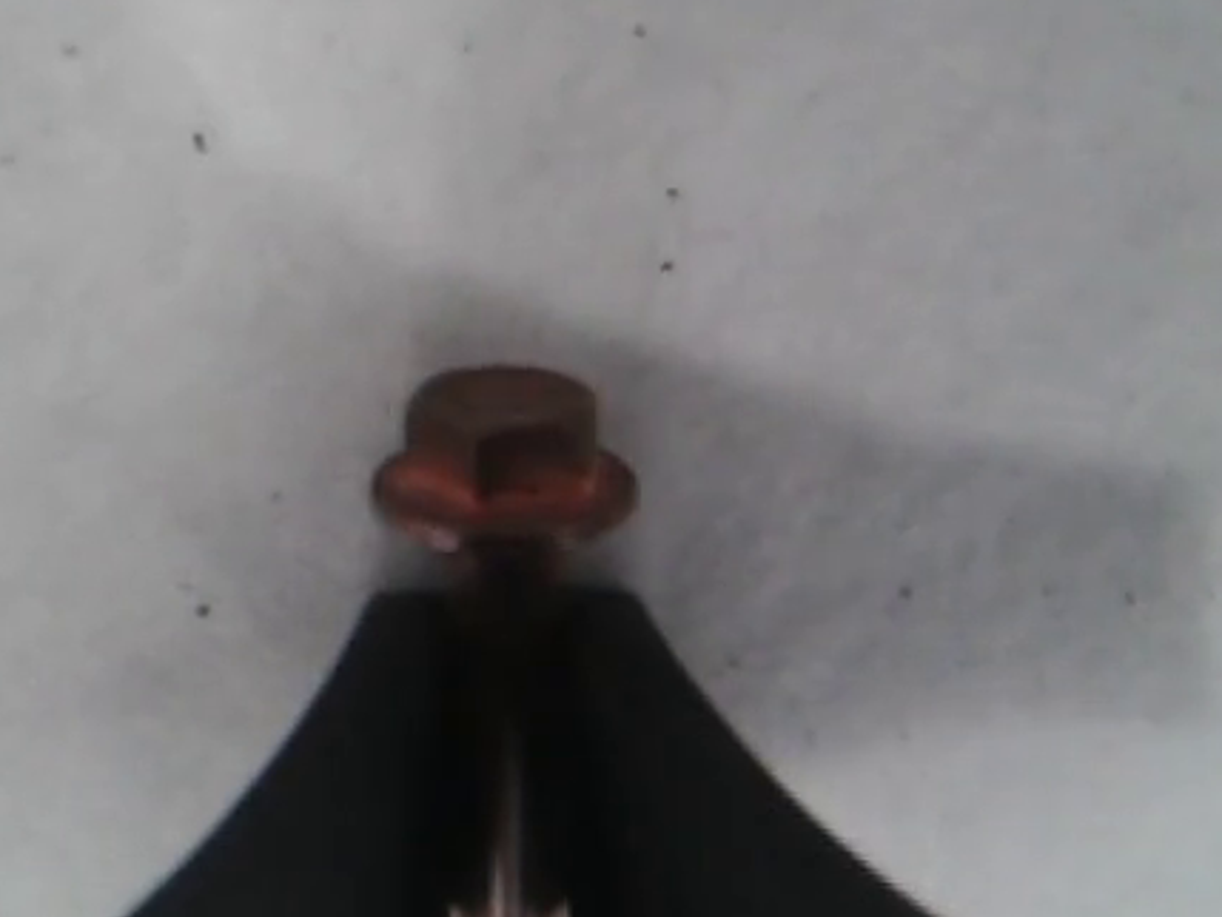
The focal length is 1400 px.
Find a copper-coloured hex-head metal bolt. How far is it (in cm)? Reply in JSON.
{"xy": [502, 462], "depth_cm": 10.6}
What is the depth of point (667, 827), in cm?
8.0
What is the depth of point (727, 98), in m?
0.115
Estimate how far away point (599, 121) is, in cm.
11.6
